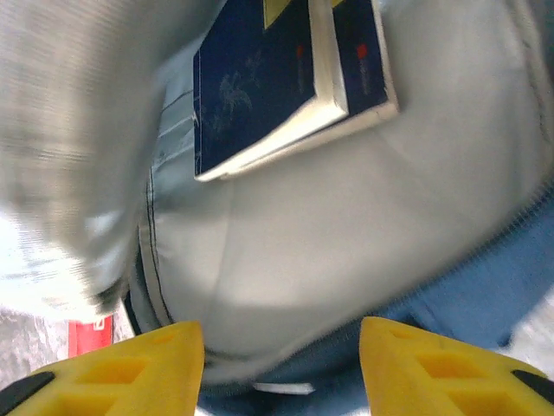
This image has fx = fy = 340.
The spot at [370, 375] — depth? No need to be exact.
0.09m
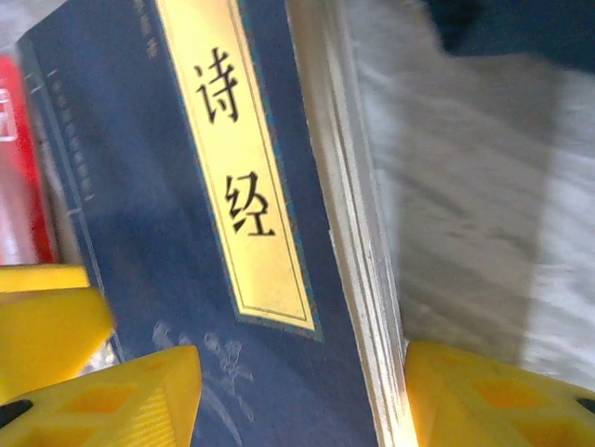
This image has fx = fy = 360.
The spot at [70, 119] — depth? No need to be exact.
0.14m
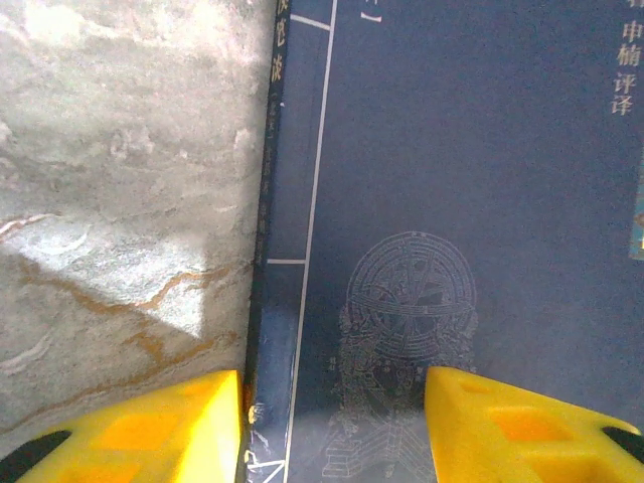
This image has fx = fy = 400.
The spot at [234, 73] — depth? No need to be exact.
0.08m
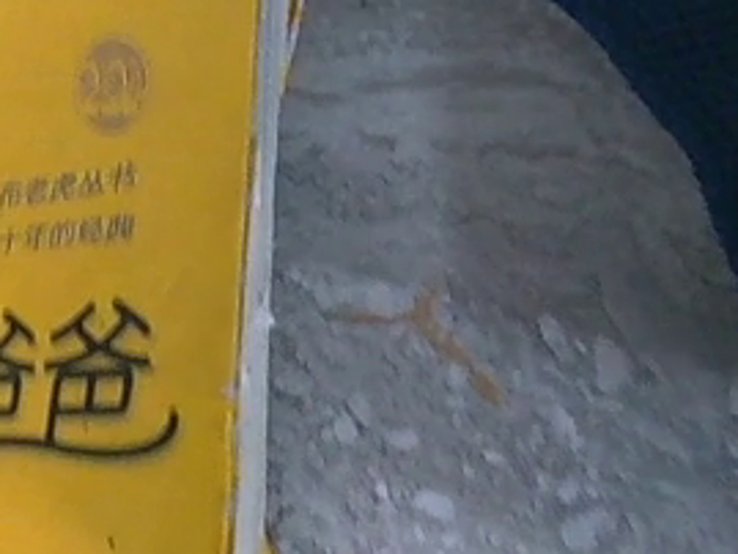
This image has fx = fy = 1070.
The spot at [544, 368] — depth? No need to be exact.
0.11m
